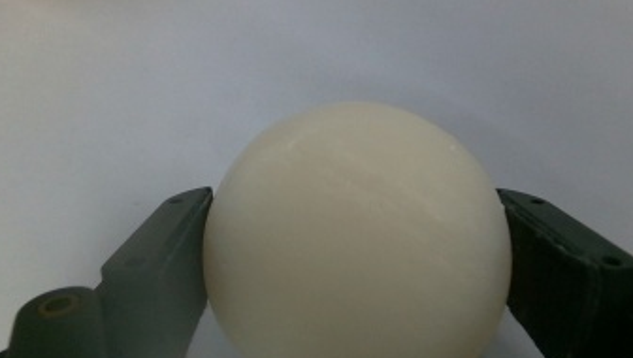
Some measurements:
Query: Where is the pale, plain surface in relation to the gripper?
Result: Behind the gripper
Query: Is pixel (x=198, y=279) nearer the camera than pixel (x=577, y=129) is?
Result: Yes
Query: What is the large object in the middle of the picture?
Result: A smooth cream-coloured ball
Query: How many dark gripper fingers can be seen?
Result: There are two dark gripper fingers in view.
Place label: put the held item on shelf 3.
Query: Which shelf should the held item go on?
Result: It should go on shelf 3.
Query: Depth ordering question: the cream ball seen at (x=355, y=253) in front of pixel (x=537, y=76) relative to the camera?
Result: Yes
